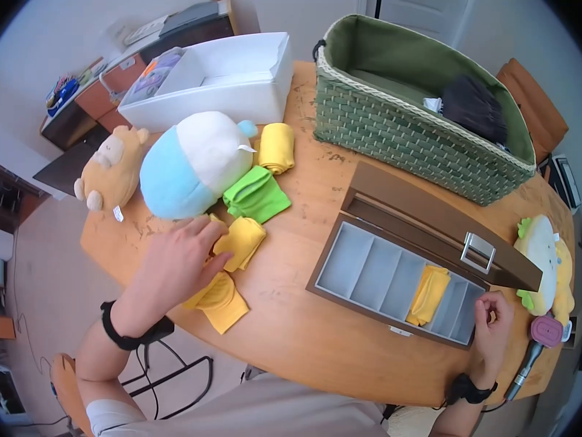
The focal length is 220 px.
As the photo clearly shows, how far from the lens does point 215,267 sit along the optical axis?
0.897 feet

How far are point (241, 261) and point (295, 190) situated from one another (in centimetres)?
15.1

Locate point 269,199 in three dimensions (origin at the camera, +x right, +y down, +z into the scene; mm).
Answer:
(-33, -30, 353)

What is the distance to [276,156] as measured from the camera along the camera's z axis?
0.361 metres

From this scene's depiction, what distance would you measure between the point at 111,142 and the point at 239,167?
13.00 inches

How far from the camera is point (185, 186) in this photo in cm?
29.7

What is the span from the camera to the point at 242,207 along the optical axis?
1.102ft

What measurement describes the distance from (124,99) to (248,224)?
0.434 metres

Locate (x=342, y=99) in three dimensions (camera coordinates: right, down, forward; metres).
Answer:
(0.075, -0.172, 0.283)

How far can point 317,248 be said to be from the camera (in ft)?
1.173

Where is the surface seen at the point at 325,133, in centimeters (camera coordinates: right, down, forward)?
(6.2, -15.2, 37.5)

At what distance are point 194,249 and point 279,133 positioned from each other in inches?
9.64

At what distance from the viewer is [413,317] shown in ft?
0.916

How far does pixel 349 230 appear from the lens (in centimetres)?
31.4

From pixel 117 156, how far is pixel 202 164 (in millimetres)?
243

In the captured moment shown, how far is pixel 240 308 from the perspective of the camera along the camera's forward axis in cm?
32.5

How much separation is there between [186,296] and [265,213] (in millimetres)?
181

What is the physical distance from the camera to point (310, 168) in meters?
0.392
